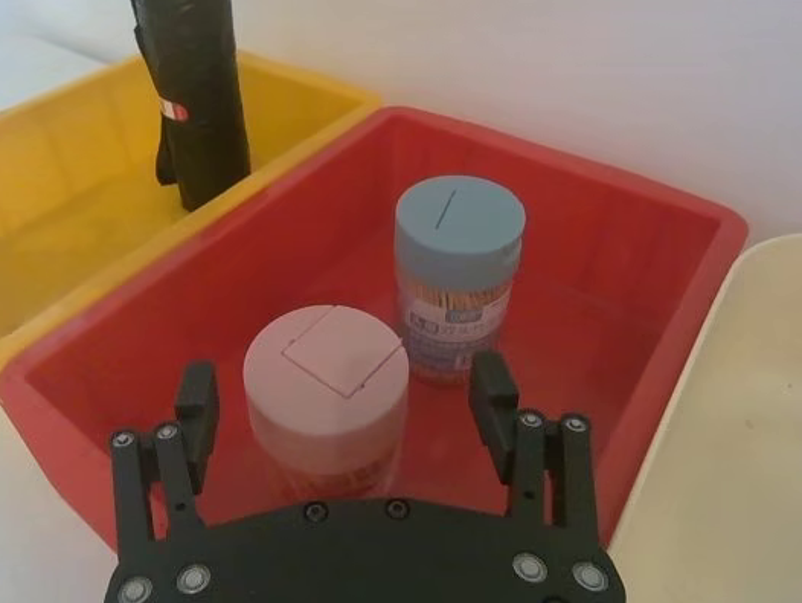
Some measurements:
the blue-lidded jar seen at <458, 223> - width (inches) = 1.7
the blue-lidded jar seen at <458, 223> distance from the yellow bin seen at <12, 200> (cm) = 27.9
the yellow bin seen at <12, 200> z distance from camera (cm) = 36.5
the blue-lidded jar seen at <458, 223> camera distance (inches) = 8.8
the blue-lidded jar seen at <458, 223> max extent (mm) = 82
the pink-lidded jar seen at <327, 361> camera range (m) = 0.176
